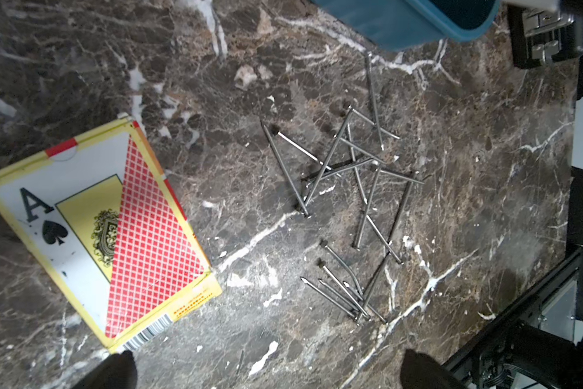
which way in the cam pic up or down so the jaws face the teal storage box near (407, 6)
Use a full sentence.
To be aimed dead at the teal storage box near (407, 6), I should move in my camera view up.

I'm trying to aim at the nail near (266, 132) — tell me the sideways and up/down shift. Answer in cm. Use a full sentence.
To face the nail near (266, 132) head-on, the hand should translate 0.2 cm to the left and 4.5 cm up.

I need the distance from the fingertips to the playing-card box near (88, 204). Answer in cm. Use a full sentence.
The playing-card box near (88, 204) sits 10.8 cm from the gripper's fingertips.

